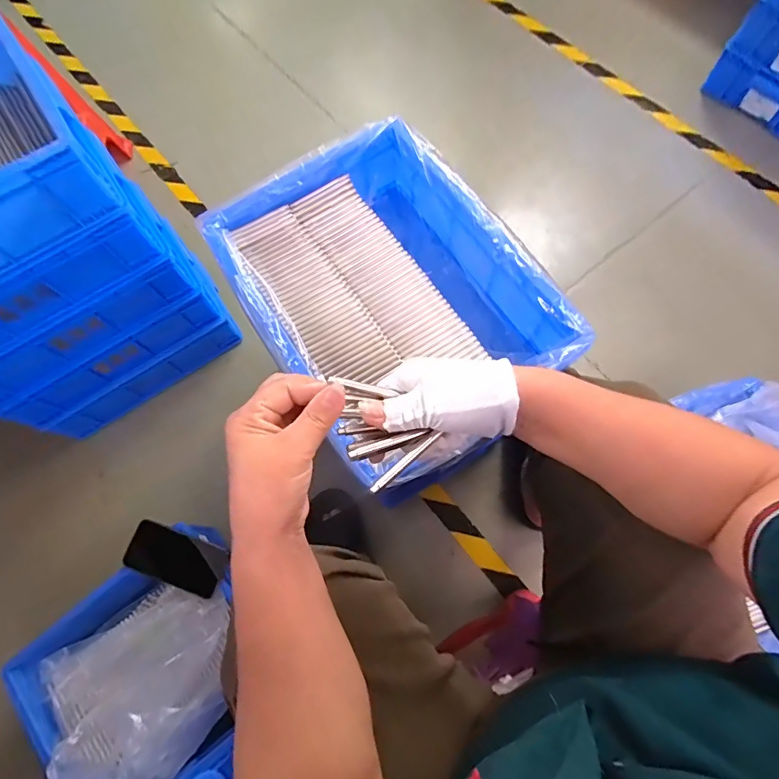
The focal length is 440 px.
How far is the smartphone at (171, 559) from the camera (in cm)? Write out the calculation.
Edge pixels: (129, 543), (219, 579)
True size across the line of sight ~ 15.6 cm
Size in pixels = sqrt((219 - 129)**2 + (579 - 543)**2) = 97 px
Depth = focal length * true size / size in pixels = 440 * 15.6 / 97 = 70.8 cm
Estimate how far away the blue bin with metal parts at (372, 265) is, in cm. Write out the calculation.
Edge pixels: (392, 116), (531, 365)
True size across the line of sight ~ 37.4 cm
Size in pixels = sqrt((531 - 392)**2 + (365 - 116)**2) = 285 px
Depth = focal length * true size / size in pixels = 440 * 37.4 / 285 = 57.7 cm
